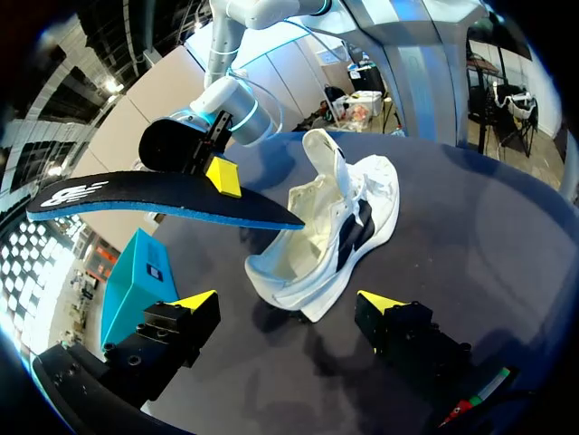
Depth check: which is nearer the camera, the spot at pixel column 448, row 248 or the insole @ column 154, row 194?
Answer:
insole @ column 154, row 194
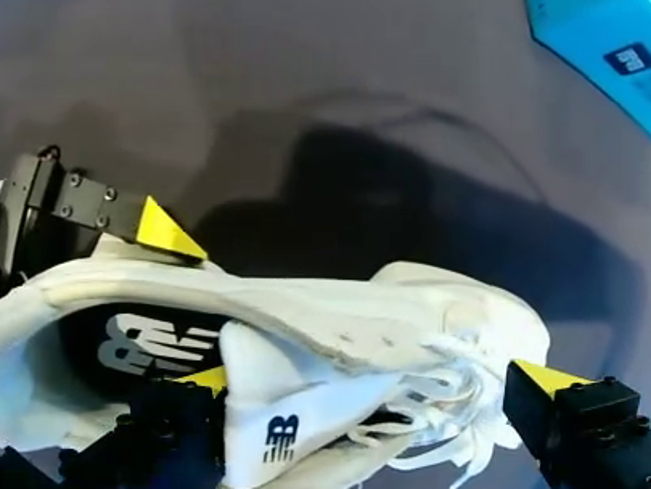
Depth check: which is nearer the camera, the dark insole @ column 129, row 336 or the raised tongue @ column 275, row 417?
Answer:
raised tongue
